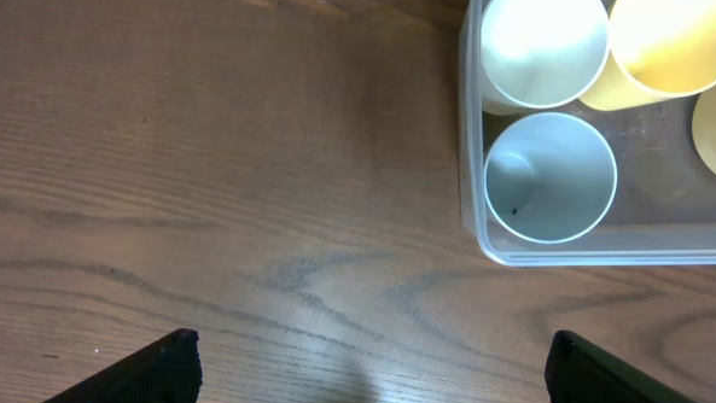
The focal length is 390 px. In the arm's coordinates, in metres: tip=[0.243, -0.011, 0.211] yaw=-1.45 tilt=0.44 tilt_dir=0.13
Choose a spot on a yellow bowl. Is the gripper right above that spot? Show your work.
Yellow bowl: pixel (676, 33)
Going straight down, the gripper lands at: (367, 250)
Error right in the image ≈ 0.192 m
Error up in the image ≈ 0.145 m
Image right, in the arm's axes = (cos(yaw), sin(yaw)) = (cos(-1.45), sin(-1.45)) = (0.121, -0.993)
Image up, in the arm's axes = (-sin(yaw), cos(yaw)) = (0.993, 0.121)
Move = error right × image right + error up × image up = 0.192 × (0.121, -0.993) + 0.145 × (0.993, 0.121) = (0.167, -0.173) m
New position = tip + move = (0.243, -0.011) + (0.167, -0.173) = (0.410, -0.184) m
Length of the move = √(0.167² + (-0.173)²) = 0.240 m
Lined up (within 0.02 m)? 0.240 ≥ 0.02, so no
